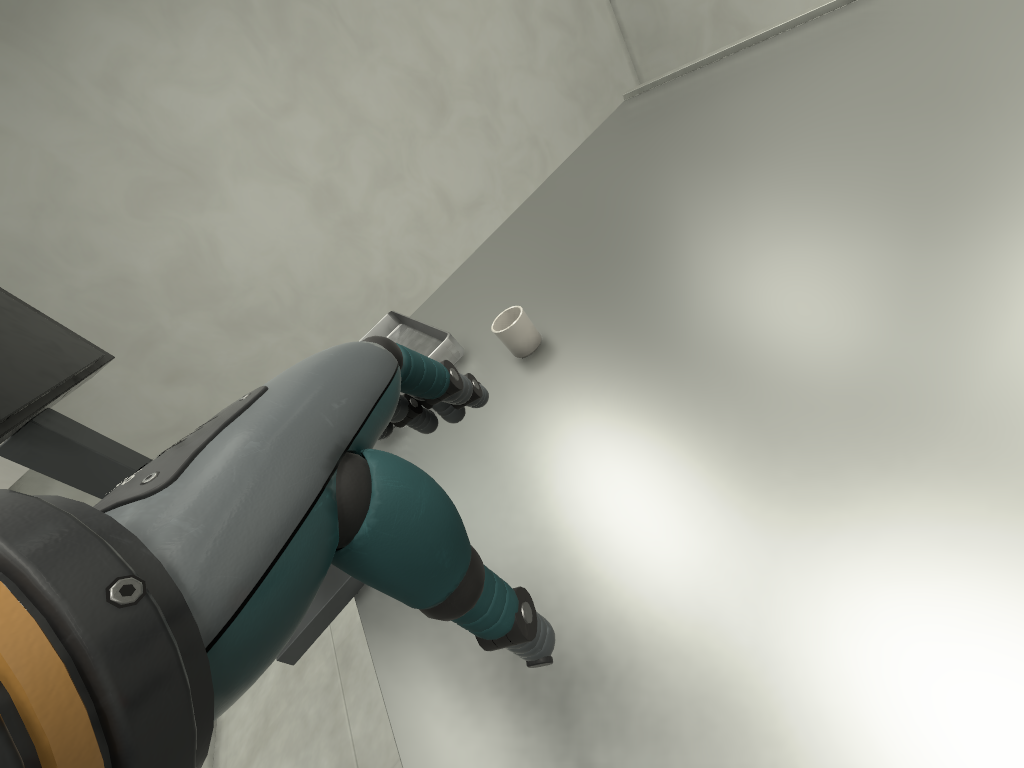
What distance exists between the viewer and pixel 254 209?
2844mm

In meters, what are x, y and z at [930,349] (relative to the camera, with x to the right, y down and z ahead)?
(0.390, -0.032, 0.376)

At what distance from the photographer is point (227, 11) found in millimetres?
2523

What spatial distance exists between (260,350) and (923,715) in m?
3.60

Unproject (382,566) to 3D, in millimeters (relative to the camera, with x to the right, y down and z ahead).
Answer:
(-30, 43, 94)

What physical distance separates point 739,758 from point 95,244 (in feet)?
12.08

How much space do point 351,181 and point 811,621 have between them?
3.61 meters

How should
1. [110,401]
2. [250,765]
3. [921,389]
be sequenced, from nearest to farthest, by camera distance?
[921,389] → [250,765] → [110,401]

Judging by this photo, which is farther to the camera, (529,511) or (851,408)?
(529,511)

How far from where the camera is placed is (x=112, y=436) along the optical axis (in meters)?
2.76

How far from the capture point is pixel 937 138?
0.54m

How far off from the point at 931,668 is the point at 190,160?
12.143 ft

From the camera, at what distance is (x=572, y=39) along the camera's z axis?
3.73 meters

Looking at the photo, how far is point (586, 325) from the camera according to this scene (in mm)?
721

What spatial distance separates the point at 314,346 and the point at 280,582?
3.58 metres

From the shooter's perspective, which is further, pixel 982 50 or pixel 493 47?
pixel 493 47

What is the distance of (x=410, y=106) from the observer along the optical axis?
10.443ft

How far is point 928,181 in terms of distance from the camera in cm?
50.0

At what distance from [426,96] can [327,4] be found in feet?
2.63

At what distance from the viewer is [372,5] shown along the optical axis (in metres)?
2.89

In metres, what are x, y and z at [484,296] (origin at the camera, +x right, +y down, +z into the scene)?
(-0.074, -0.234, 1.080)

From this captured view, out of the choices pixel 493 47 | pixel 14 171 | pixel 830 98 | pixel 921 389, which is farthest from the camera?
pixel 493 47

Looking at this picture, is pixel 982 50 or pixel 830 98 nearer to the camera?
pixel 982 50
